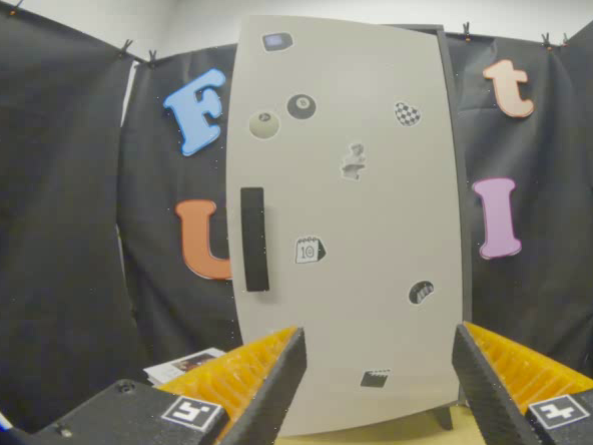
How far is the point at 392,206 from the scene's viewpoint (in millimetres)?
451

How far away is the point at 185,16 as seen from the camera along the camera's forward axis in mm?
1670

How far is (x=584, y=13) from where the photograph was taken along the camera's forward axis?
2.900 ft

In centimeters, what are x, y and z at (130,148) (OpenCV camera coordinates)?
(-67.8, -30.9, 112.7)

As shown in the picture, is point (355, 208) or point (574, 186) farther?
point (574, 186)

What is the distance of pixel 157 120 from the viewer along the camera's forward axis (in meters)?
1.17

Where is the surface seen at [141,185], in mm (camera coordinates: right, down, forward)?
(-602, -144, 1124)

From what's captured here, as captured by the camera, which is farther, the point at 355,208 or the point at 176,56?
the point at 176,56

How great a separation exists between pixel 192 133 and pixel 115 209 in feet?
1.47

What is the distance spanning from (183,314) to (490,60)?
5.113 feet

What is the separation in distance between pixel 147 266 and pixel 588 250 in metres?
1.60

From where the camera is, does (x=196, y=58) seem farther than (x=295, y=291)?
Yes

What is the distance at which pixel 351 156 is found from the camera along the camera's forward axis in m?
0.44

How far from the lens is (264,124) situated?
42.0 cm

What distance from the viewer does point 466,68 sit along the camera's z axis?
926mm

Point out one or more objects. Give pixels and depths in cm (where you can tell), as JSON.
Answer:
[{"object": "tall light-grey shoe cabinet", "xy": [347, 230], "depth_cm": 43.9}, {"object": "black vertical handle", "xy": [255, 238]}]

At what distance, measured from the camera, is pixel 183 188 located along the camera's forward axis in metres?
1.13

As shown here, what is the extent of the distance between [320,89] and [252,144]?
0.450 ft
